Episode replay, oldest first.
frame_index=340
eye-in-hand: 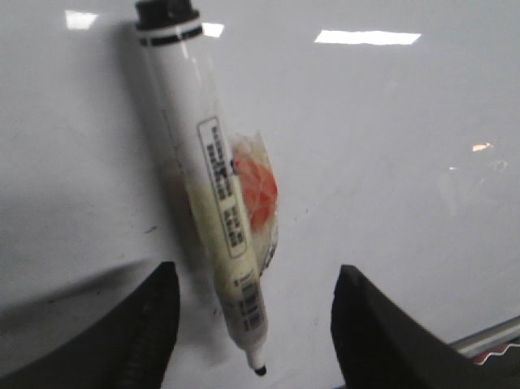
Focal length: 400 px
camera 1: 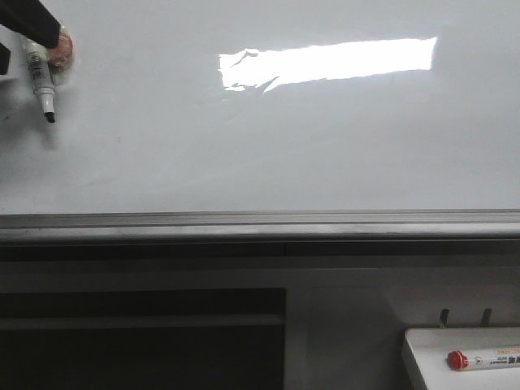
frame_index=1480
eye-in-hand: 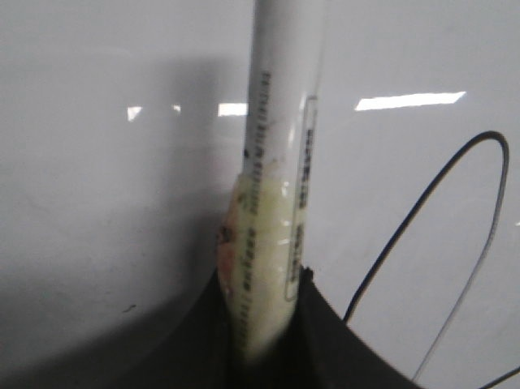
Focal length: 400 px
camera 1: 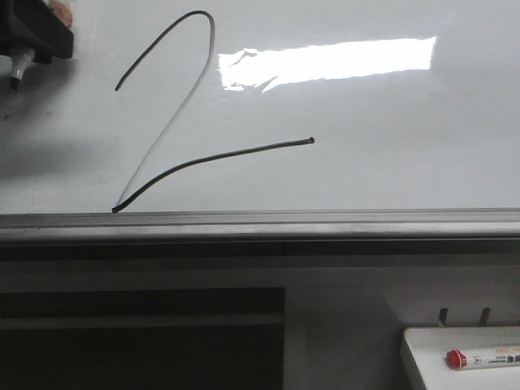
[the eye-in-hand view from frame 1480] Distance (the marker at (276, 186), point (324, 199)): 56 mm
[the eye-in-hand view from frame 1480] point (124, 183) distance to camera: 106 mm
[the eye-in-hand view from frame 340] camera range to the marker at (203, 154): 106 mm
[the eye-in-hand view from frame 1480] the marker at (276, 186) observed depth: 78 mm
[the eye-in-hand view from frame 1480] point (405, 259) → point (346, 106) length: 65 mm
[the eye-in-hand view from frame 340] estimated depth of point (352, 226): 182 mm
